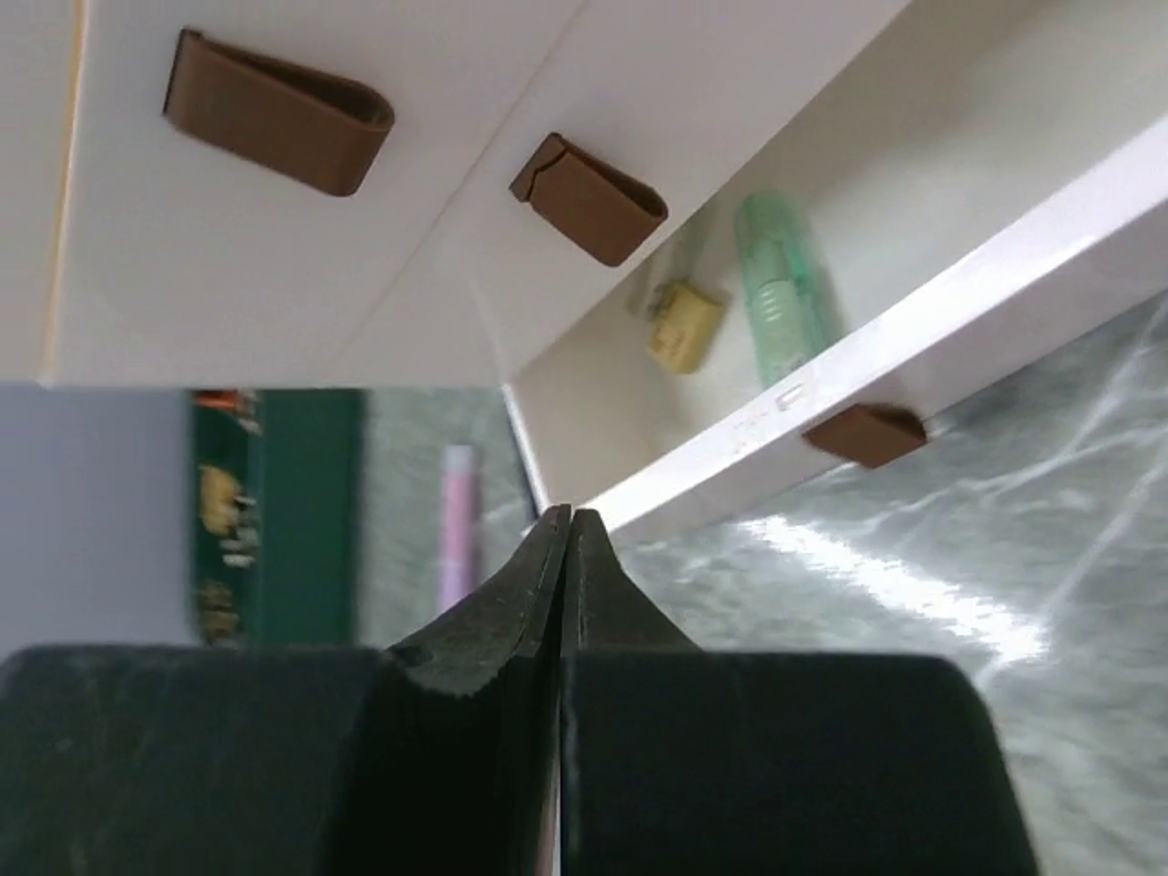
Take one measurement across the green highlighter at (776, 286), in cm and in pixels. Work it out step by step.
Physical span ≈ 2.7 cm
Opposite edges: (745, 293), (818, 279)
Apparent span = √((818 - 745)² + (293 - 279)²) = 74 px
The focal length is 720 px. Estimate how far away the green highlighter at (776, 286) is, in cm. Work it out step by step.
Distance from the camera = focal length × physical span / apparent span = 720 × 2.7 / 74 = 26.3 cm
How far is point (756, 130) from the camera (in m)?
0.192
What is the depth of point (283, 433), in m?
0.544
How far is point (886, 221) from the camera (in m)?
0.246
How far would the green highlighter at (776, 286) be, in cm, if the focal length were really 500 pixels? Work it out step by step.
Distance from the camera = focal length × physical span / apparent span = 500 × 2.7 / 74 = 18.2 cm
